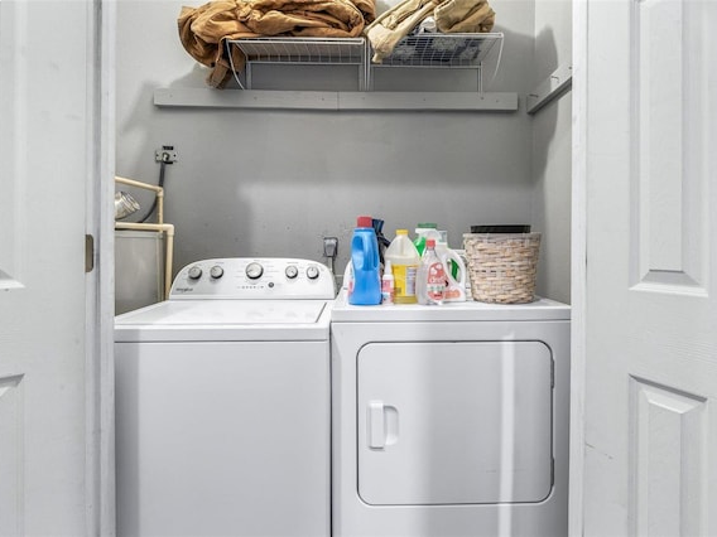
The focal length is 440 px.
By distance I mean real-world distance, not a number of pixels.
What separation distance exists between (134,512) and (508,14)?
8.25ft

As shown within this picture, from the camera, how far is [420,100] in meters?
2.07

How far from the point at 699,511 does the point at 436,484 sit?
0.68m

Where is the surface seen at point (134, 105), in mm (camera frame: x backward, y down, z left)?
(-2147, -799, 1095)

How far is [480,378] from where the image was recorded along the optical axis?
130cm

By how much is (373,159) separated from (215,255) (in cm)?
91

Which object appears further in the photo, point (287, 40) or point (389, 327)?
point (287, 40)

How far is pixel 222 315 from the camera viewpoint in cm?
142

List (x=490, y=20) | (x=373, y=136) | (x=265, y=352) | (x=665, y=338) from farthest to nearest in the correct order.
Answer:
(x=373, y=136) > (x=490, y=20) > (x=265, y=352) > (x=665, y=338)

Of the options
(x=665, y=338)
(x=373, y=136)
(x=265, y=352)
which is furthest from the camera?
(x=373, y=136)

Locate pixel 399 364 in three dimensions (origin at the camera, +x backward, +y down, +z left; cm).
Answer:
(-129, 29, -12)

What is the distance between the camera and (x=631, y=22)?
87 centimetres

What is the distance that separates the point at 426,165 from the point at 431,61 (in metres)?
0.48

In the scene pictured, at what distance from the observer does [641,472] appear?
880 mm

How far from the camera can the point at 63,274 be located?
98cm

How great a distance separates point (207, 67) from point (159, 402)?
1575mm

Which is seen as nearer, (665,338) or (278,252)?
(665,338)

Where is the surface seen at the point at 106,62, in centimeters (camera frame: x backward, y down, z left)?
(-107, -50, 61)

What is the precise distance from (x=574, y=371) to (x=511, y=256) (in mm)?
439

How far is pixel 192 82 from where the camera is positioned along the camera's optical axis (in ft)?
7.06

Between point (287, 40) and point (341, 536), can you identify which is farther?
point (287, 40)

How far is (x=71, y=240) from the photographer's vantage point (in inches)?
39.1

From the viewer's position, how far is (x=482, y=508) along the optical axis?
130cm
